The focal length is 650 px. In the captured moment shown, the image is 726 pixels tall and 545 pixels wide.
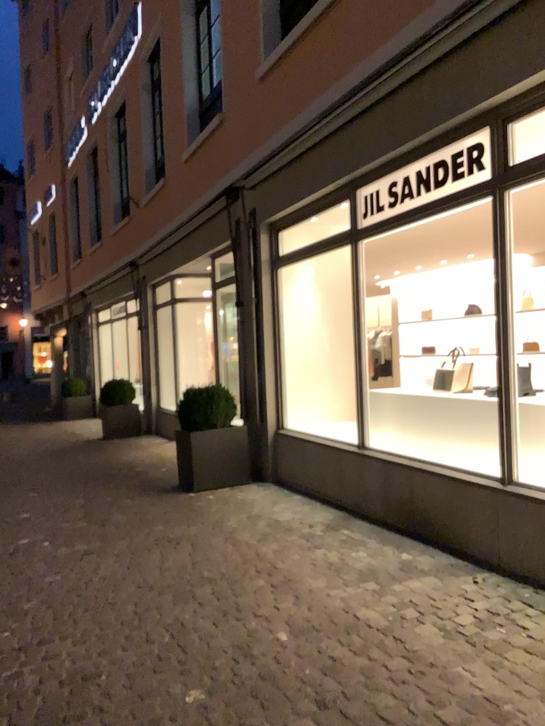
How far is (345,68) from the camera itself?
474 cm

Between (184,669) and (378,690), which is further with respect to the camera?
(184,669)

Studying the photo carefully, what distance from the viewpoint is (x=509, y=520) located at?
3564mm

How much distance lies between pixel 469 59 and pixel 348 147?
1416 mm

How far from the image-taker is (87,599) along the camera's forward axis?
3.57 m

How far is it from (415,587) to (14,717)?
1983 mm

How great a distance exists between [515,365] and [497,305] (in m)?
0.36

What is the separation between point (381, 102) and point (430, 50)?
0.70 metres

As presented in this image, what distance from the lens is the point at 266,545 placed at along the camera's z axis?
433cm

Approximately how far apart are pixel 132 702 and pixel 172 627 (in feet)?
2.12

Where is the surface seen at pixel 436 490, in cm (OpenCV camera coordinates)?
(106, 82, 419)

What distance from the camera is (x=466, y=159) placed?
3.83m

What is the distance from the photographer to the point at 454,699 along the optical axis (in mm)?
2330

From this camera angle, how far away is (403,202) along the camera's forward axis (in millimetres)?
4527

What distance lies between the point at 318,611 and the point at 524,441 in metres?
1.50

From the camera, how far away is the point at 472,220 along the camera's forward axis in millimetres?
4274

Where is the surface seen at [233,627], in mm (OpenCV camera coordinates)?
(-187, 1248, 3054)

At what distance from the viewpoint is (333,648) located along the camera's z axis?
278 centimetres

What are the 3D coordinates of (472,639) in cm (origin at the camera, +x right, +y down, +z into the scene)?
(86, 118, 277)
